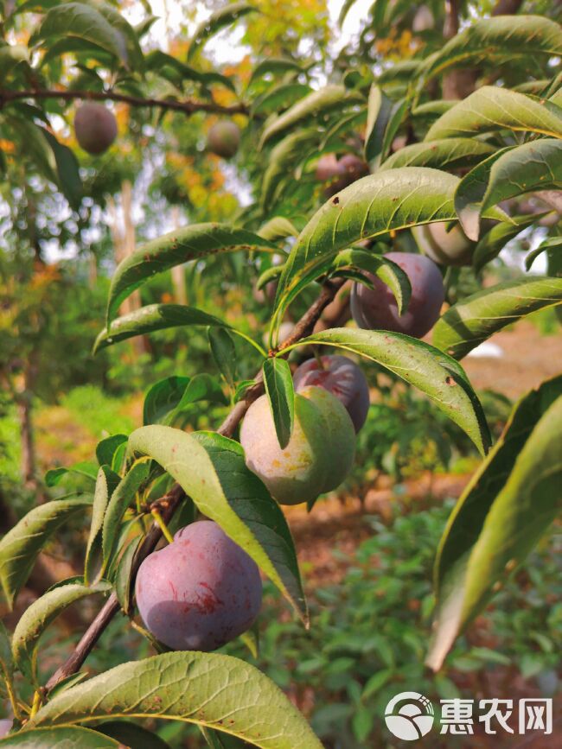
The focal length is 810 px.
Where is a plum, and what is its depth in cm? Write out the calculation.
Location: (199, 589)
Opposite edges: (159, 639), (235, 544)
Apparent size = sqrt((235 - 159)^2 + (639 - 544)^2) = 122 px
True size: about 5.0 cm
Depth = focal length * true size / apparent size = 810 * 5.0 / 122 = 33.2 cm
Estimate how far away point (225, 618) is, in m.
0.336
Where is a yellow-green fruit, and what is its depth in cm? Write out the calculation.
Location: (303, 448)
Opposite edges: (250, 468), (352, 424)
Apparent size = sqrt((352 - 250)^2 + (468 - 424)^2) = 111 px
True size: about 4.7 cm
Depth = focal length * true size / apparent size = 810 * 4.7 / 111 = 34.3 cm
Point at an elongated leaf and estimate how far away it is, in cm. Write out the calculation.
Location: (227, 498)
Opposite edges: (160, 426), (307, 614)
Apparent size = sqrt((307 - 160)^2 + (614 - 426)^2) = 239 px
True size: about 8.1 cm
Depth = focal length * true size / apparent size = 810 * 8.1 / 239 = 27.5 cm
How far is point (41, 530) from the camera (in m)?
0.370
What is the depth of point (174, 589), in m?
0.329
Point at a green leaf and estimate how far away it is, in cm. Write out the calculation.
Location: (417, 372)
Opposite edges: (335, 327), (488, 429)
Apparent size = sqrt((488 - 335)^2 + (429 - 327)^2) = 184 px
True size: about 7.0 cm
Depth = focal length * true size / apparent size = 810 * 7.0 / 184 = 30.8 cm
